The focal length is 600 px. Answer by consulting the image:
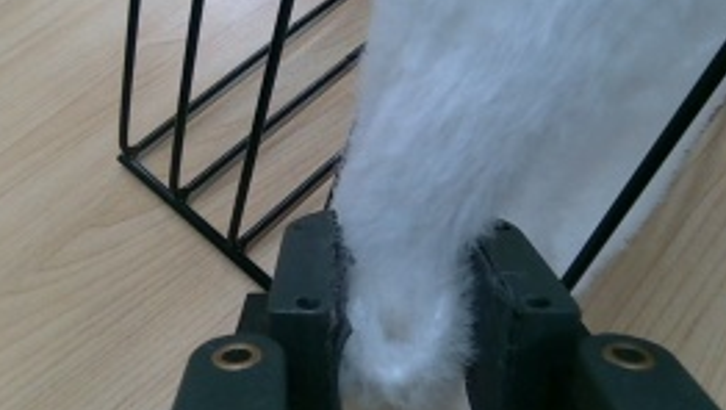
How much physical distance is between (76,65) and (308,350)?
9.17 inches

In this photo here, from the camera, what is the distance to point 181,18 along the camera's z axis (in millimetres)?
273

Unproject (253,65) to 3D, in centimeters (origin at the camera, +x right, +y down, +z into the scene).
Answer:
(-4.7, -5.9, 25.6)

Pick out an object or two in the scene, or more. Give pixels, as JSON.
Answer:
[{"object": "fluff", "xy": [525, 48]}]

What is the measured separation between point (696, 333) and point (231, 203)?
16.1 centimetres

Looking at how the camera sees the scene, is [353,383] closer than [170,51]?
Yes

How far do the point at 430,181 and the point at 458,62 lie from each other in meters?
0.019

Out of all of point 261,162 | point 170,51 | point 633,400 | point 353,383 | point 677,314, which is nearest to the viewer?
point 633,400

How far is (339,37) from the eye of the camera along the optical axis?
0.265m

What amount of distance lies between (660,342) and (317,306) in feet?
0.509

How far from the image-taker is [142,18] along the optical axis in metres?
0.274

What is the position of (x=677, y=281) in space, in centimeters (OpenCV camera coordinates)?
(10.4, 2.5, 20.2)

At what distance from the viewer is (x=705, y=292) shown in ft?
0.656

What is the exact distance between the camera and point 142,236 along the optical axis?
211mm

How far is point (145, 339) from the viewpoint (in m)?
0.192

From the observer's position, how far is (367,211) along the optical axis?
0.096 metres

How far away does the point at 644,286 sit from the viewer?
0.659 ft

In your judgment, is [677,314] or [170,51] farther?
[170,51]
